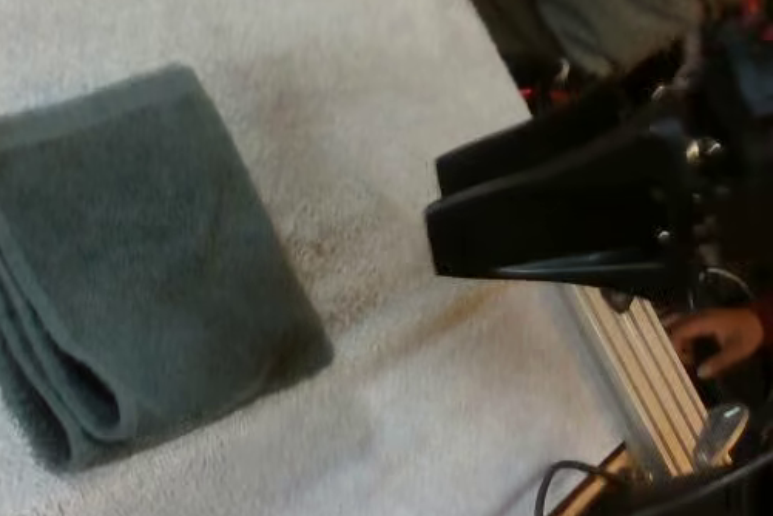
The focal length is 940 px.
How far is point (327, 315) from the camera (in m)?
0.467
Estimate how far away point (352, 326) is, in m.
0.475
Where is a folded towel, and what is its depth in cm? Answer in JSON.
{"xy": [119, 261], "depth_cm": 39.8}
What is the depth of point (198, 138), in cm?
44.1
